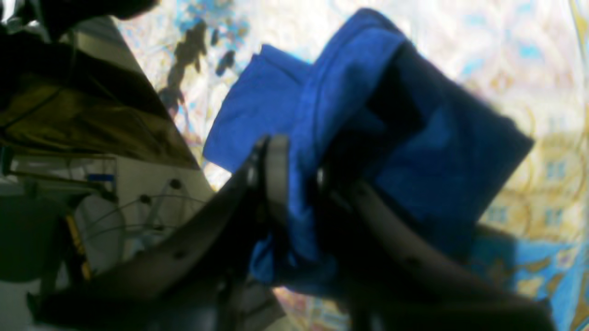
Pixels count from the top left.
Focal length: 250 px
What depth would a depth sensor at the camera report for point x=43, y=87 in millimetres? 638 millimeters.
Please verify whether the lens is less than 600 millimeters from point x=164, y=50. Yes.
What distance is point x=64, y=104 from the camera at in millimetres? 666 millimeters.
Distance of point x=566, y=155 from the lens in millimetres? 151 millimeters.
